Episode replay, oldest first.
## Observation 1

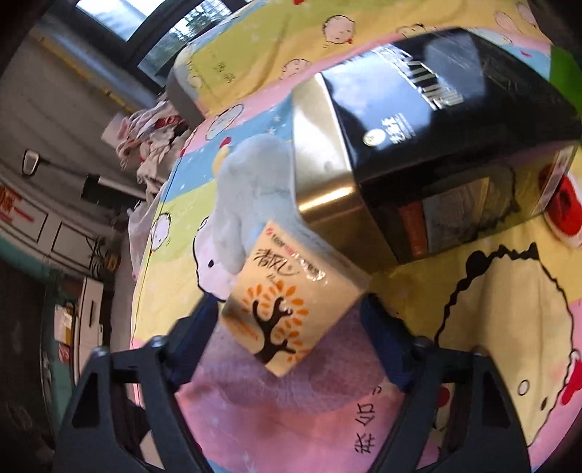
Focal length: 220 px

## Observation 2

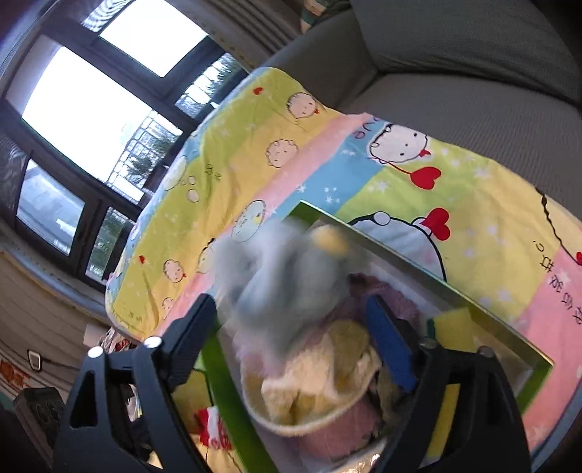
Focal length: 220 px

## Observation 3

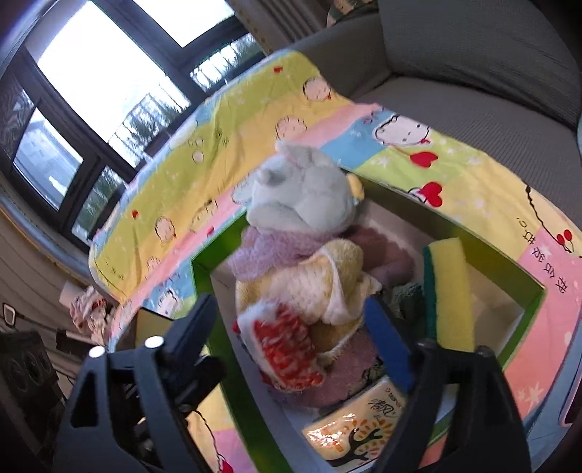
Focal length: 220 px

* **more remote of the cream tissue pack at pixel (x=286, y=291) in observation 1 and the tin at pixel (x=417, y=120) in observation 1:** cream tissue pack
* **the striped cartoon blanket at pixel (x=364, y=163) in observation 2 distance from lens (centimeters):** 31
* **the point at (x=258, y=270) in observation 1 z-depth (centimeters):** 10
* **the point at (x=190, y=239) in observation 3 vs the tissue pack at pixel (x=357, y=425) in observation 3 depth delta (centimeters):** 39
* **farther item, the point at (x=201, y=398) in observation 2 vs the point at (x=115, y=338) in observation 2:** point at (x=115, y=338) in observation 2
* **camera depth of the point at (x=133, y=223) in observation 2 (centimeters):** 112
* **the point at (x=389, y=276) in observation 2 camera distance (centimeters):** 20
